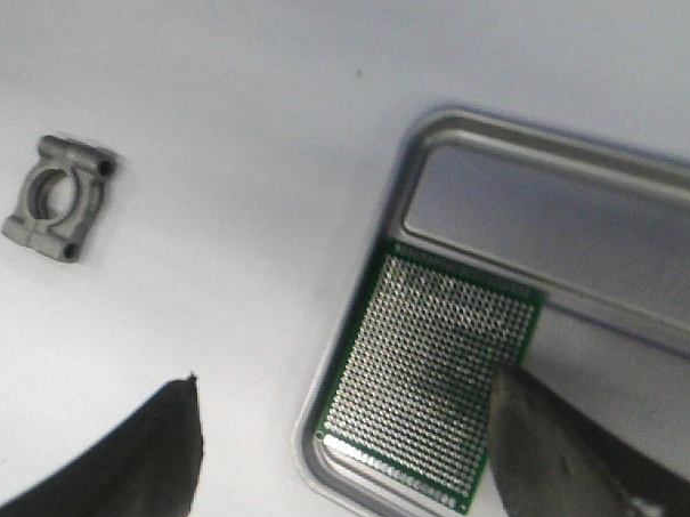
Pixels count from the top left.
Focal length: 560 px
left or right to line up w/ the silver-grey metal tray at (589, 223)? right
How much does the wrist need to advance for the fingertips to be even with the grey metal clamp block? Give it in metres. Number only. 0.144
Let me know the depth of the silver-grey metal tray. Give it in metres. Number only. 0.195
What's the horizontal offset of the grey metal clamp block from the tool tip in this view? Give it in metres. Number only. Positive means right. -0.128
What's the vertical misalignment between the gripper heading and the silver-grey metal tray, seen in the wrist cam? Give it in metres. Number only. Positive means up. 0.014
